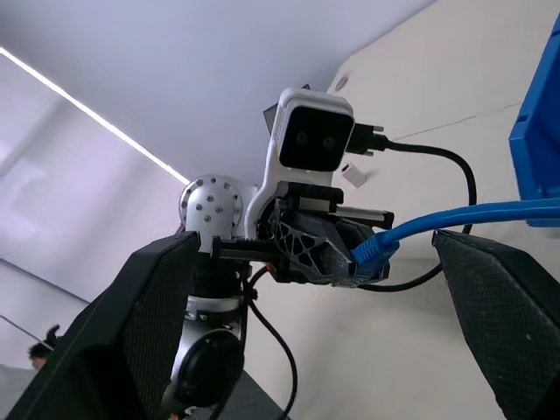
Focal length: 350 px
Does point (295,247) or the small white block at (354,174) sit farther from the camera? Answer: small white block at (354,174)
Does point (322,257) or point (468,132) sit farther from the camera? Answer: point (468,132)
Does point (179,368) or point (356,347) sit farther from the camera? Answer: point (356,347)
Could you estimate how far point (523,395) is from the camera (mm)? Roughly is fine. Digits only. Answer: 66
